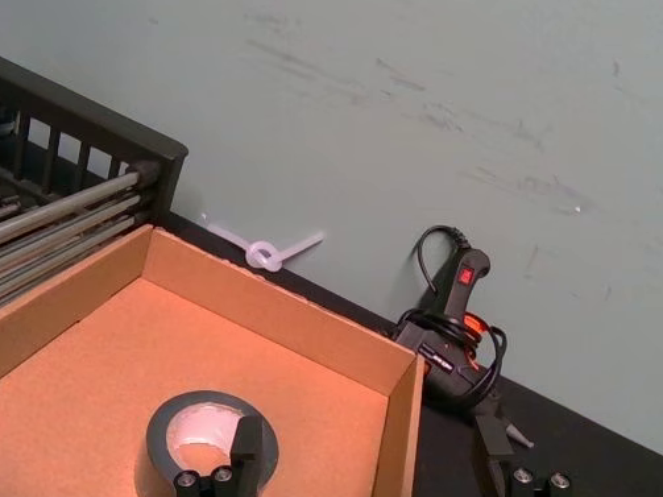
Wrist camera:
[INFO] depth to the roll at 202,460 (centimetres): 23.8
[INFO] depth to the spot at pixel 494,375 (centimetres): 31.7
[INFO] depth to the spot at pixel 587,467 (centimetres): 34.8
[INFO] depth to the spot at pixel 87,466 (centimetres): 22.8
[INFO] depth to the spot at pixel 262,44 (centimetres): 37.5
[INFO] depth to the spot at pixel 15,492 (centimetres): 20.6
